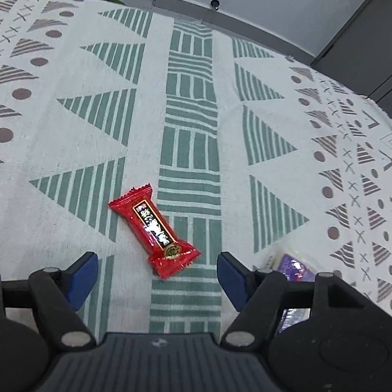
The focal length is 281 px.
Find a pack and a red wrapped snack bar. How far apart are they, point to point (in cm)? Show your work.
Pack: at (293, 266), depth ~ 20.8 cm
Red wrapped snack bar: at (154, 231), depth ~ 19.9 cm
Gap across the image ~ 12.0 cm
Depth gap = 20.8 - 19.9 = 0.9 cm
Straight-line distance = sqrt(gap across the image**2 + depth gap**2) = sqrt(12.0**2 + 0.9**2) = 12.0 cm
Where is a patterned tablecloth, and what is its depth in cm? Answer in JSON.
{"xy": [18, 98], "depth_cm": 22.1}
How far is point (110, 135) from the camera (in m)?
0.233
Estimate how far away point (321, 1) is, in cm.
94.4
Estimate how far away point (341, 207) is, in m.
0.271
